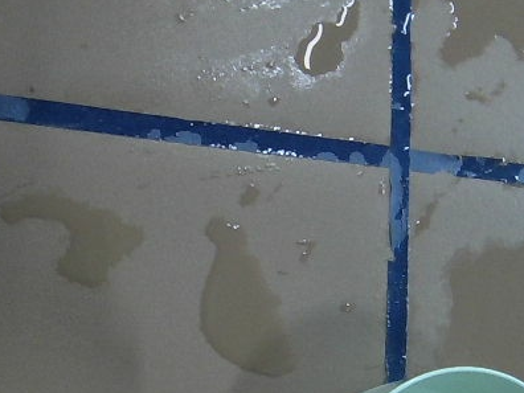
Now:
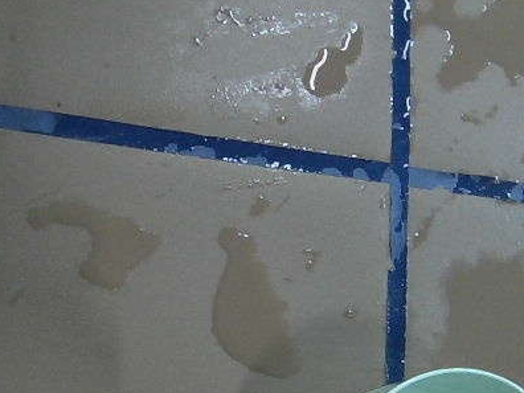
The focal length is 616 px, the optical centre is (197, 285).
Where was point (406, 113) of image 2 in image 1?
[407, 91]
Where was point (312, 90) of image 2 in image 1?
[306, 69]
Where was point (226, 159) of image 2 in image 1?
[214, 145]
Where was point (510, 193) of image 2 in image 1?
[517, 176]
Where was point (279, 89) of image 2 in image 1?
[270, 68]
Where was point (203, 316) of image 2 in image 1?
[190, 314]
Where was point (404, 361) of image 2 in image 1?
[405, 357]
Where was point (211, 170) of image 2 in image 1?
[197, 157]
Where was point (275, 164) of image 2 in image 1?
[267, 150]
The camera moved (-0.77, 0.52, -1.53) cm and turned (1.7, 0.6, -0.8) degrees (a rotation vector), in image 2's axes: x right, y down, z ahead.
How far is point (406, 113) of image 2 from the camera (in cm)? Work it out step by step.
In image 1: (407, 91)
Lens distortion: small
Without the rotation = (407, 91) rotated by (-1.7, -0.6, 0.8) degrees = (401, 114)
Shift in x = 401 − 406 = -5 px, too small to triangulate
Depth by eye ≈ 29.2 cm
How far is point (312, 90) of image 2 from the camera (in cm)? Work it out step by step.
In image 1: (306, 69)
Lens distortion: small
Without the rotation = (306, 69) rotated by (-1.7, -0.6, 0.8) degrees = (301, 91)
Shift in x = 301 − 312 = -11 px
Pixels from centre = 301 − 197 = 104 px
Depth = (focal length × move right − pixels from centre × move ahead) / shift = (616 × (-0.77) − 104 × (-1.53)) / (-11) = (-474.32 − (-159.12)) / (-11) = -315.2 / (-11) = 28.7 cm
